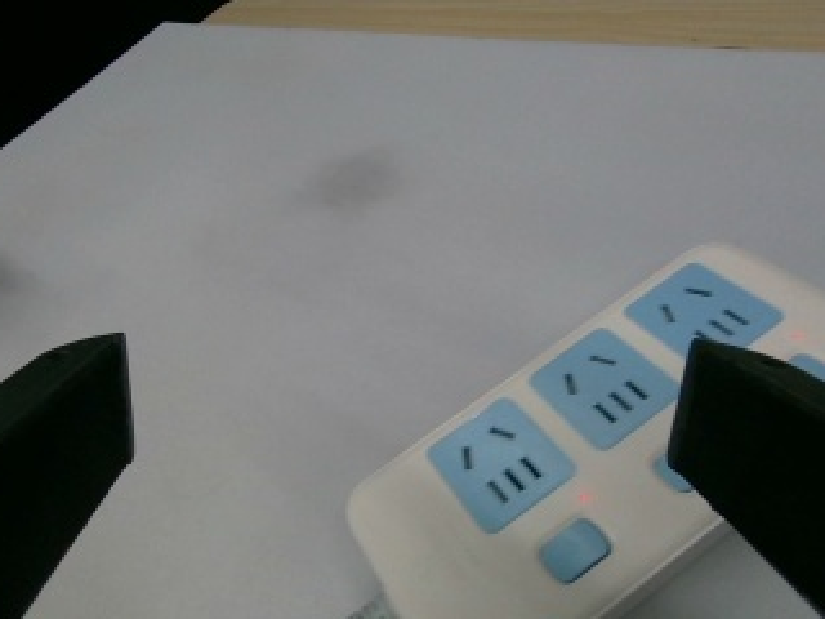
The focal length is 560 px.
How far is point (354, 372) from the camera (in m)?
0.249
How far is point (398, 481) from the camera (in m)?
0.182
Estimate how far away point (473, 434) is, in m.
0.182
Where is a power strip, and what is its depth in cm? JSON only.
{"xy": [529, 519], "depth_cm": 16.1}
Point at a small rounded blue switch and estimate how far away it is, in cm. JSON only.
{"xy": [581, 548], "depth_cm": 15.3}
